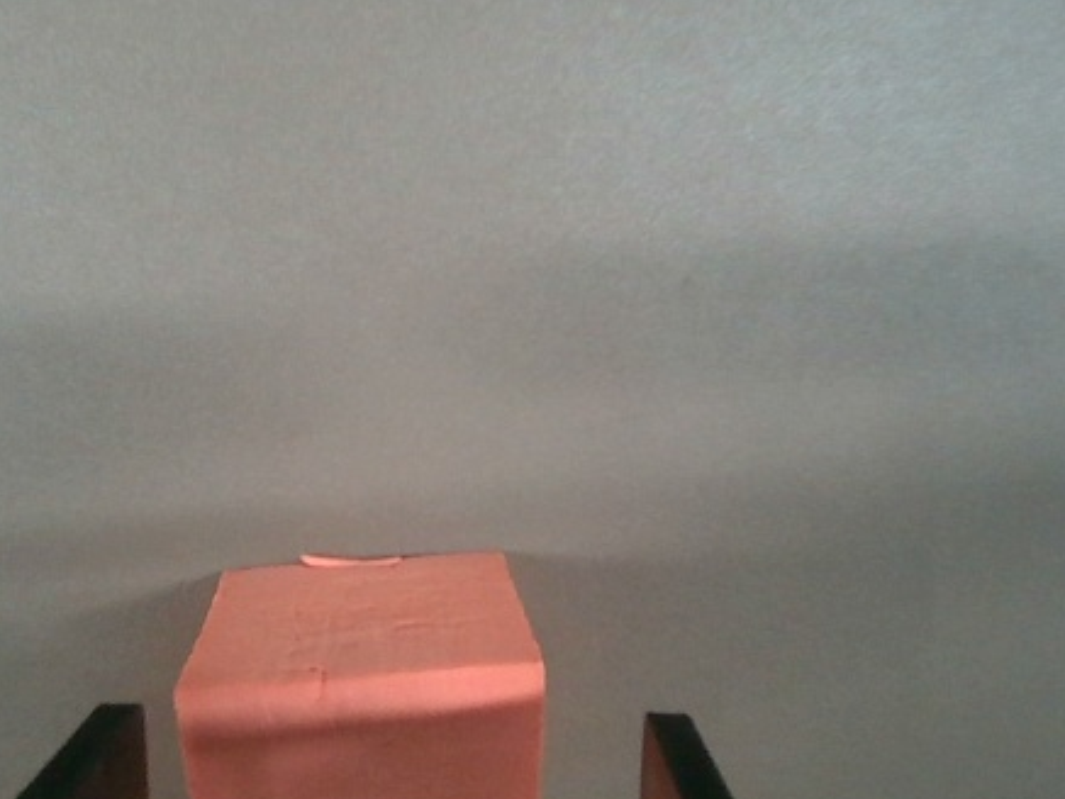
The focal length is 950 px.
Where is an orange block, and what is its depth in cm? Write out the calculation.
Pixel: (366, 758)
Edges: (185, 781), (542, 757)
Size in the image = sqrt((542 - 185)^2 + (781 - 757)^2) = 358 px
True size ≈ 5.8 cm
Depth = focal length * true size / size in the image = 950 * 5.8 / 358 = 15.4 cm
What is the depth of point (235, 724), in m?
0.149
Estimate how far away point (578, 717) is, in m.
0.218
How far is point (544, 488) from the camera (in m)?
0.208
